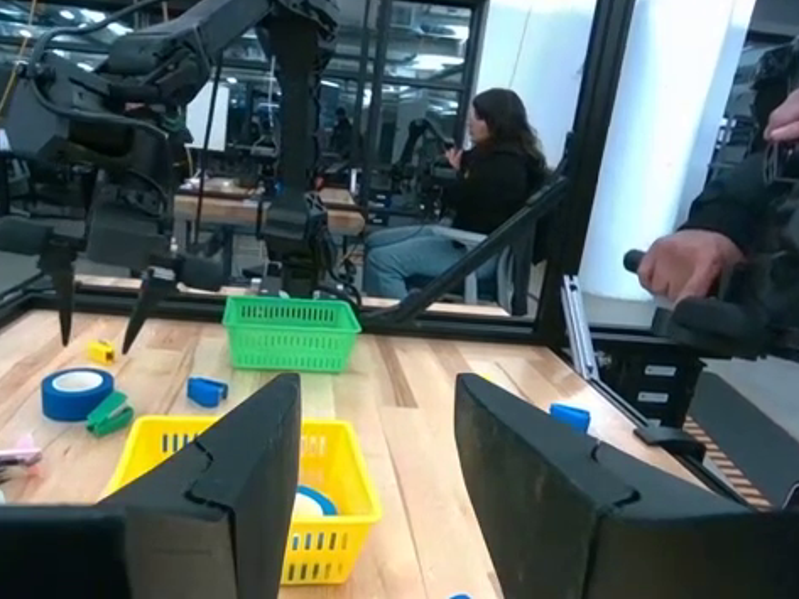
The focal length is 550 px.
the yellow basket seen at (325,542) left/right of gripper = left
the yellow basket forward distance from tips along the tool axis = 14.5 cm
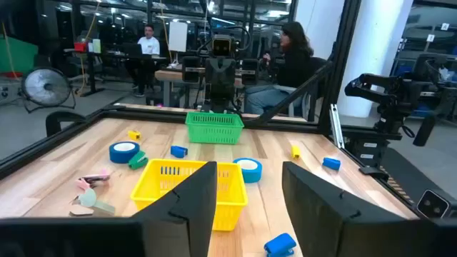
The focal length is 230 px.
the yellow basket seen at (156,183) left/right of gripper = left
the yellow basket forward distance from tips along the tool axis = 23.1 cm
